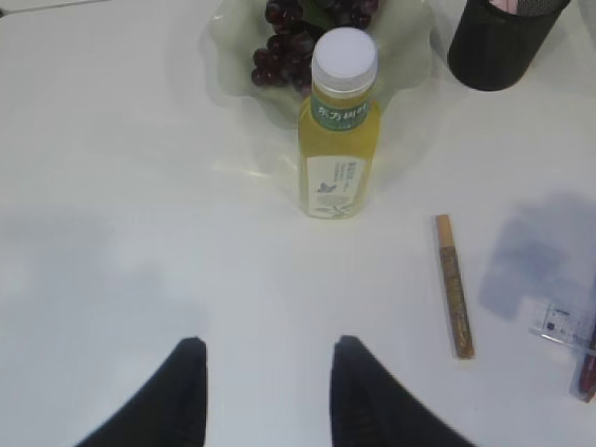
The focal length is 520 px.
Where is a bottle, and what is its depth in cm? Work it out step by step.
Pixel: (338, 124)
Opposite edges: (298, 123), (378, 123)
Span in the image = 378 - 298 = 80 px
Real span ≈ 5.8 cm
Distance = focal length * real span / span in the image = 520 * 5.8 / 80 = 37.7 cm
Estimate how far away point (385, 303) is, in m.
0.464
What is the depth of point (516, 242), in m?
0.474
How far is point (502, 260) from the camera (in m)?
0.469
